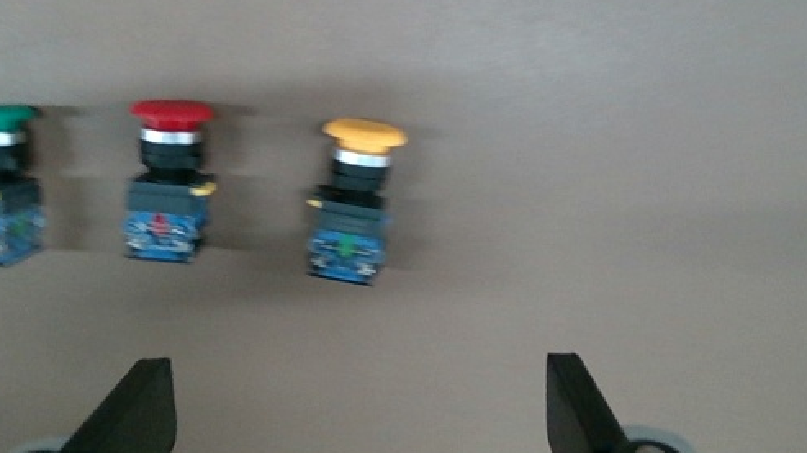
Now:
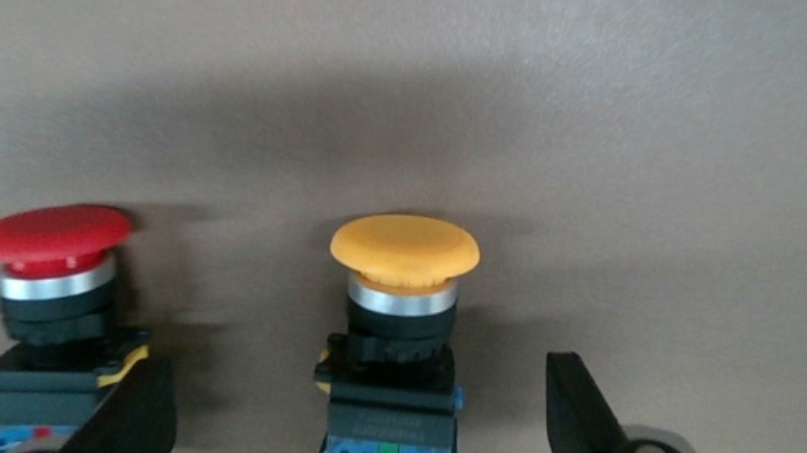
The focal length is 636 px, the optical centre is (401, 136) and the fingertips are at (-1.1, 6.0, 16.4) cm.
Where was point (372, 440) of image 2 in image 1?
[339, 232]
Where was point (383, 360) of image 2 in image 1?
[349, 189]
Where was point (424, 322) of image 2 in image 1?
[373, 170]
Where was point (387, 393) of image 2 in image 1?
[349, 207]
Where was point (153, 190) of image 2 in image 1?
[223, 98]
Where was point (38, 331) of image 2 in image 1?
[162, 161]
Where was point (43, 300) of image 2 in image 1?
[165, 144]
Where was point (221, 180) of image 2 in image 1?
[263, 94]
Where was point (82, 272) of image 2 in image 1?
[188, 132]
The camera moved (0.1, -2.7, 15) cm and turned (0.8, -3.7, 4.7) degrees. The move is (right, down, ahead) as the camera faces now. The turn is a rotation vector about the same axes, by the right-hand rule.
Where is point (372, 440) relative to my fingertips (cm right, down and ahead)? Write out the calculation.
Same point in image 1: (339, 232)
Lens distortion: small
Without the rotation = (339, 232) rotated by (-0.8, 3.7, -4.7) degrees = (389, 244)
Disparity in y = 244 - 440 = -196 px
Pixels from centre = 244 - 136 = 108 px
Depth = (focal length * move down - pixels from centre * move ahead) / disparity = (636 * (-2.7) - 108 * 15) / (-196) = (-1717.2 - 1620) / (-196) = -3337.2 / (-196) = 17.0 cm
Right of the camera = (x - centre x) * depth / focal length = (372 - 401) * 17.0 / 636 = -0.8 cm
Down from the camera = (y - centre y) * depth / focal length = (440 - 136) * 17.0 / 636 = 8.1 cm
Offset = (right, down, depth) - fingertips = (-0.8, 8.1, 17.0) - (-1.1, 6.0, 16.4) = (0.3, 2.1, 0.6) cm
If I closed now, would that point be between the fingertips? no
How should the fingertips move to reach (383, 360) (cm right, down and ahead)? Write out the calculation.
Same point in image 1: (349, 189)
Lens distortion: small
Without the rotation = (349, 189) rotated by (-0.8, 3.7, -4.7) degrees = (395, 200)
Disparity in y = 200 - 360 = -160 px
Pixels from centre = 200 - 136 = 64 px
Depth = (focal length * move down - pixels from centre * move ahead) / disparity = (636 * (-2.7) - 64 * 15) / (-160) = (-1717.2 - 960) / (-160) = -2677.2 / (-160) = 16.7 cm
Right of the camera = (x - centre x) * depth / focal length = (383 - 401) * 16.7 / 636 = -0.5 cm
Down from the camera = (y - centre y) * depth / focal length = (360 - 136) * 16.7 / 636 = 5.9 cm
Offset = (right, down, depth) - fingertips = (-0.5, 5.9, 16.7) - (-1.1, 6.0, 16.4) = (0.6, -0.1, 0.3) cm
If I closed now, would that point be between the fingertips? yes
